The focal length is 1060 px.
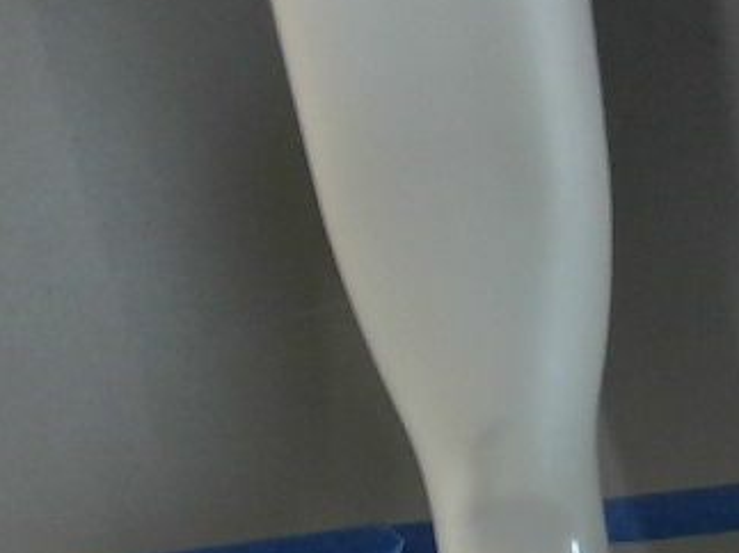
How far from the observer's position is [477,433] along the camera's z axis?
142mm

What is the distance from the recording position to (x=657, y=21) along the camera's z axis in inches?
6.70

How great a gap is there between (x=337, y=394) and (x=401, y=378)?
0.060 meters

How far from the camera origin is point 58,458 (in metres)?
0.216

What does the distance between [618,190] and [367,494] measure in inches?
3.01

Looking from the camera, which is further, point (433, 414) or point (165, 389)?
point (165, 389)

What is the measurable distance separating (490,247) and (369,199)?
1.7 centimetres

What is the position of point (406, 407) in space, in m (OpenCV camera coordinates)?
(0.005, 0.018, 0.144)

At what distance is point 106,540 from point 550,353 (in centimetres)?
11.8

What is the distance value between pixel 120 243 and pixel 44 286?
17 millimetres

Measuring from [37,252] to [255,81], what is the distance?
0.053 metres

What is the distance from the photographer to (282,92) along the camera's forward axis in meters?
0.189

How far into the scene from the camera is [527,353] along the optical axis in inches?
5.51

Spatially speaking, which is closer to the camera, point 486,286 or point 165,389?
point 486,286

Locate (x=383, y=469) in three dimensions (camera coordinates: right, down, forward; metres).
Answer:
(0.003, 0.037, 0.204)

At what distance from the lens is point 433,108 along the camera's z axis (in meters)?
0.134

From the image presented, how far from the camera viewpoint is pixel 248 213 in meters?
0.196

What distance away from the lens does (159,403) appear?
0.209 metres

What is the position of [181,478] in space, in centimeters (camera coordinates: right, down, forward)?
(-3.6, 4.0, 21.2)

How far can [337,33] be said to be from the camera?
133 millimetres

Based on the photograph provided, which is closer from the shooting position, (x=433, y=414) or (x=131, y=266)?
(x=433, y=414)
